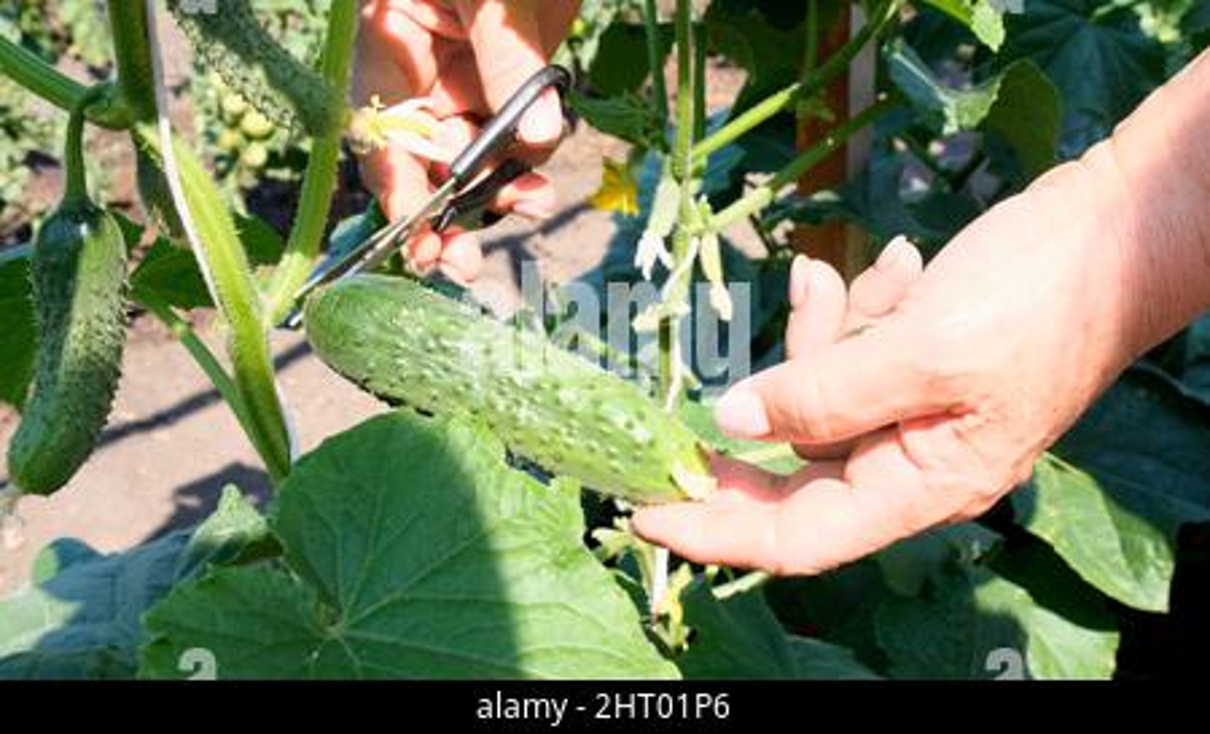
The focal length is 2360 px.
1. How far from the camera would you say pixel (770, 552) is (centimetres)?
It's about 61.4 centimetres away.
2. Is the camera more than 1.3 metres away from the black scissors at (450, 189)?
no
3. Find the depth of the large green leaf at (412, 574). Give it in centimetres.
Close to 56.6 centimetres.
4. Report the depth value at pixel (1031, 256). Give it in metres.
Somewhere near 0.596 metres.
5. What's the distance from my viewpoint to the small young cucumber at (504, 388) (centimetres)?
62.1 centimetres or so.
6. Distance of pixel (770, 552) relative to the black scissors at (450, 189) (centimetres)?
Around 15.4 centimetres, point to point.
